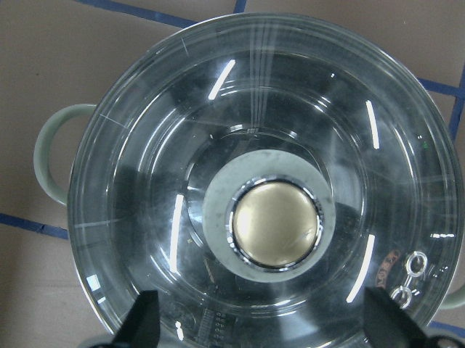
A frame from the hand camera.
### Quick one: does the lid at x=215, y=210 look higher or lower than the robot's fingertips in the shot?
Higher.

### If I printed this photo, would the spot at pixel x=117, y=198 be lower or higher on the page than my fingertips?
Higher.

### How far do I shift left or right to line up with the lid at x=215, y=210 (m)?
Left 0.022 m.

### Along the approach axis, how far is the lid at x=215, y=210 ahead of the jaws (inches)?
0.5 in.

